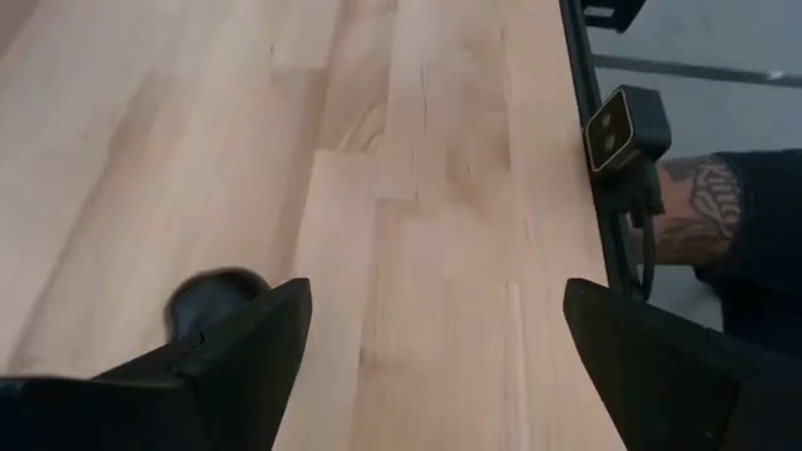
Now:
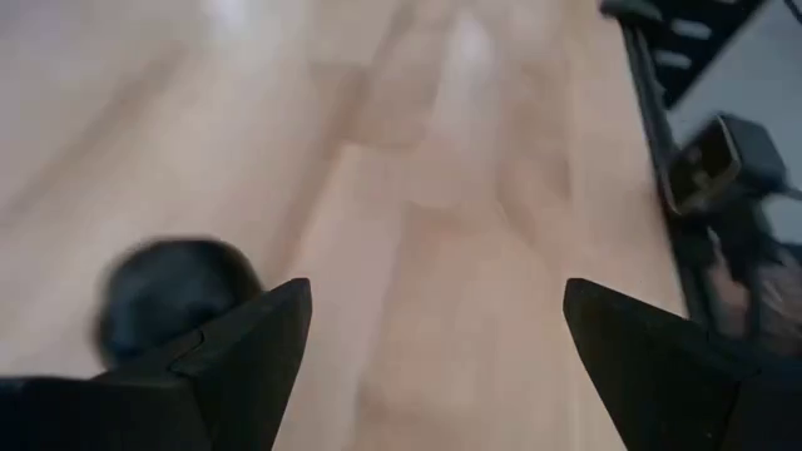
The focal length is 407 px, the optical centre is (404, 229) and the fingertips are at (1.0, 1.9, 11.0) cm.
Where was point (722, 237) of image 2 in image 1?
[627, 191]
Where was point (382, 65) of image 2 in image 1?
[335, 65]
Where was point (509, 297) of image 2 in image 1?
[468, 263]
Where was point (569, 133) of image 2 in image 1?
[508, 103]
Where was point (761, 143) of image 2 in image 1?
[653, 112]
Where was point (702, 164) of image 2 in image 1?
[610, 130]
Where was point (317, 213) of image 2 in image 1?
[304, 218]
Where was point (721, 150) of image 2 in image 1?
[623, 120]
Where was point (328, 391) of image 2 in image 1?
[336, 361]
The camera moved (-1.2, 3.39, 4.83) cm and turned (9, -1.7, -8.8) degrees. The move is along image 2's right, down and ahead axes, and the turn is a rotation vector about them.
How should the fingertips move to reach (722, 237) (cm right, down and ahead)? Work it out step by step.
Same point in image 1: (627, 191)
Lens distortion: small
Corrected for the turn = (627, 191) rotated by (-9, 1.7, 8.8) degrees = (642, 291)
Shift in x = 642 - 722 = -80 px
Pixels from centre = 642 - 404 = 238 px
Depth = (focal length × move right - pixels from centre × move ahead) / shift = (407 × (-1.2) - 238 × 4.83) / (-80) = (-488.4 - 1149.54) / (-80) = -1637.94 / (-80) = 20.5 cm
Right of the camera ≈ 16.2 cm
Down from the camera ≈ 0.4 cm
From the fingertips = (right, down, depth) - fingertips = (16.2, 0.4, 20.5) - (1.0, 1.9, 11.0) = (15.2, -1.5, 9.5) cm
Between the fingers? no
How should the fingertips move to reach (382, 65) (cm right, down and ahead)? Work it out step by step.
Same point in image 1: (335, 65)
Lens distortion: small
Corrected for the turn = (335, 65) rotated by (-9, 1.7, 8.8) degrees = (370, 129)
Shift in y = 129 - 65 = 64 px
Pixels from centre = 129 - 229 = -100 px
Depth = (focal length × move down - pixels from centre × move ahead) / shift = (407 × 3.39 - (-100) × 4.83) / 64 = (1379.73 - (-483)) / 64 = 1862.73 / 64 = 29.1 cm
Right of the camera = (x - centre x) × depth / focal length = (382 - 404) × 29.1 / 407 = -1.6 cm
Down from the camera = (y - centre y) × depth / focal length = (65 - 229) × 29.1 / 407 = -11.7 cm
From the fingertips = (right, down, depth) - fingertips = (-1.6, -11.7, 29.1) - (1.0, 1.9, 11.0) = (-2.6, -13.6, 18.1) cm
Between the fingers? no
